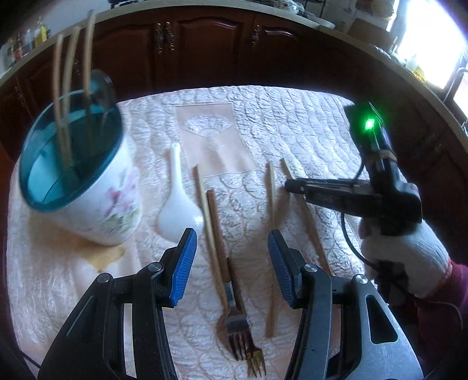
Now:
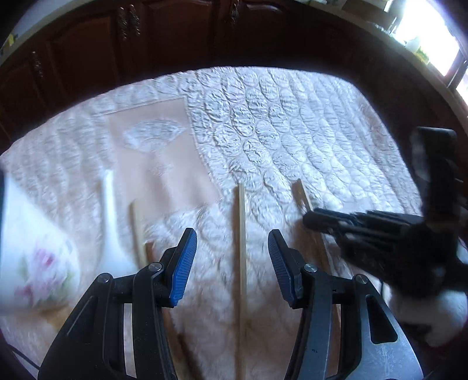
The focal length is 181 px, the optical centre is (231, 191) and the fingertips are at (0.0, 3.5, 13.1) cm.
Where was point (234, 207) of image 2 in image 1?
[267, 174]
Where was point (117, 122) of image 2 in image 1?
[183, 112]
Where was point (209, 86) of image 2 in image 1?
[248, 98]
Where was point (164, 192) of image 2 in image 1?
[219, 161]
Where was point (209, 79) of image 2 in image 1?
[247, 92]
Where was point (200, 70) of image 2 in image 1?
[240, 86]
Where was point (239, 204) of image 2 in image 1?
[270, 173]
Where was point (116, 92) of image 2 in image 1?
[181, 92]
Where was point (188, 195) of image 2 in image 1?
[235, 165]
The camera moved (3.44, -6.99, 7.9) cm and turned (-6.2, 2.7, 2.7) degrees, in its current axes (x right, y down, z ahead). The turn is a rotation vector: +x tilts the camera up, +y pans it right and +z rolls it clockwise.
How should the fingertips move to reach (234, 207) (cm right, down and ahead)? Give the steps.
Same point in image 1: (267, 174)
Lens distortion: small
Corrected for the turn = (267, 174) rotated by (6.2, -2.7, -2.7) degrees = (257, 153)
Disparity in y = 153 - 207 = -54 px
Pixels from centre = 153 - 191 = -38 px
Depth = (focal length · move down - pixels from centre · move ahead) / disparity = (181 · (-6.99) - (-38) · 7.9) / (-54) = (-1265.19 - (-300.2)) / (-54) = -964.99 / (-54) = 17.9 cm
Right of the camera = (x - centre x) · depth / focal length = (234 - 231) · 17.9 / 181 = 0.3 cm
Down from the camera = (y - centre y) · depth / focal length = (207 - 191) · 17.9 / 181 = 1.6 cm
Offset = (right, down, depth) - fingertips = (0.3, 1.6, 17.9) - (0.0, 3.5, 13.1) = (0.3, -1.9, 4.8) cm
Between the fingers? no
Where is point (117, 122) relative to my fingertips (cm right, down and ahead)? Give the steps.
Same point in image 1: (183, 112)
Lens distortion: too large to triangulate
Depth by eye ≈ 16.6 cm
Right of the camera ≈ -13.1 cm
Down from the camera ≈ -7.9 cm
Offset = (right, down, depth) - fingertips = (-13.1, -7.9, 16.6) - (0.0, 3.5, 13.1) = (-13.1, -11.4, 3.5) cm
Between the fingers? no
